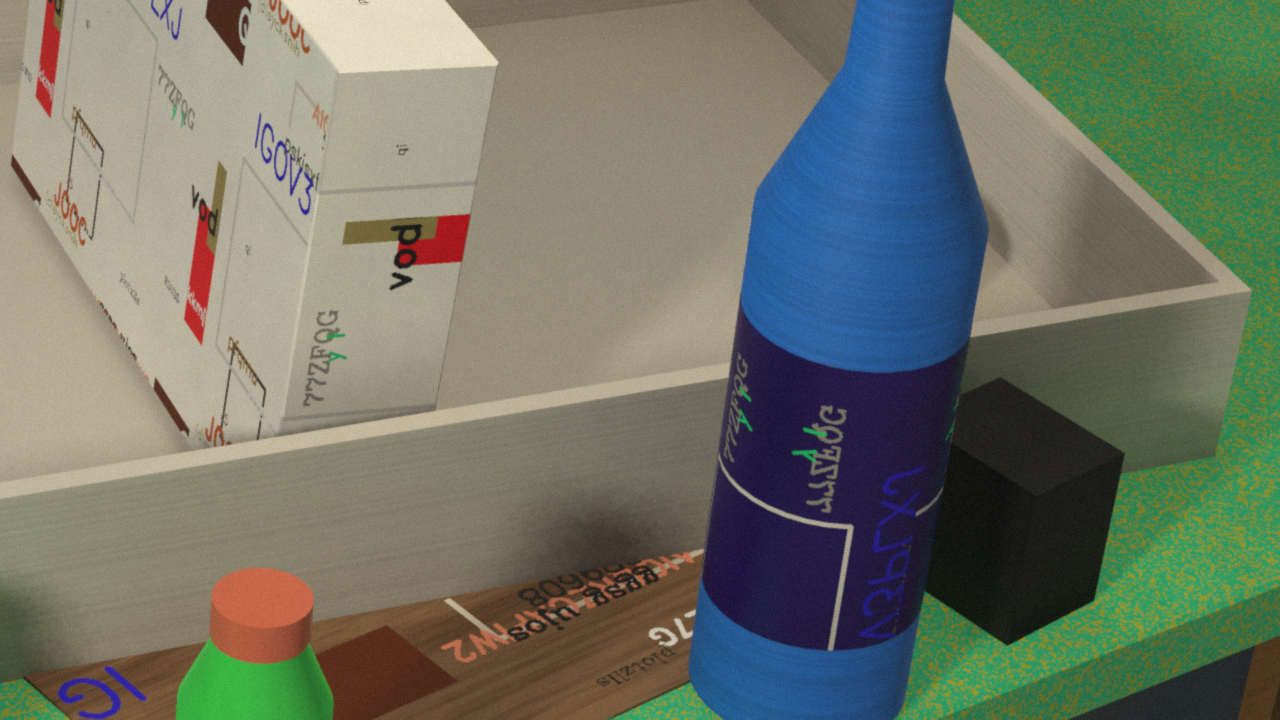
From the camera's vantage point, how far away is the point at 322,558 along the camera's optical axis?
4.364 ft

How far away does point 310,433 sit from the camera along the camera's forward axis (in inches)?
51.54

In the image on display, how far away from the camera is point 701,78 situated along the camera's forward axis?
1711 millimetres

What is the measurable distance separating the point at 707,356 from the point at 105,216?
23.8 centimetres

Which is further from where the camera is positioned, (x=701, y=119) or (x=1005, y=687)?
(x=701, y=119)

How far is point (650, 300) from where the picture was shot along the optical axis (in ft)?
5.073

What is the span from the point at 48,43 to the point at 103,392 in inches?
6.17

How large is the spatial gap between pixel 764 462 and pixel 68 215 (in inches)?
14.69

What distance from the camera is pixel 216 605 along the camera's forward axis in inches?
44.80

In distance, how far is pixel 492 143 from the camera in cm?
164.1

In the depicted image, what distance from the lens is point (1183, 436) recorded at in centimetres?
148.5

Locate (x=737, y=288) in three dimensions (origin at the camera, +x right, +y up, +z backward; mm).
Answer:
(39, 29, -1561)

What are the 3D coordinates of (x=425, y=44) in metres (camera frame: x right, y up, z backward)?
(-0.072, 0.105, -1.297)

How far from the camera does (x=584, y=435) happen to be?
1353mm

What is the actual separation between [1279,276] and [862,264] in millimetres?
453

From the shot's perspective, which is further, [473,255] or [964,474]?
[473,255]

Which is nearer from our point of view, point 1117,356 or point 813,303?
point 813,303
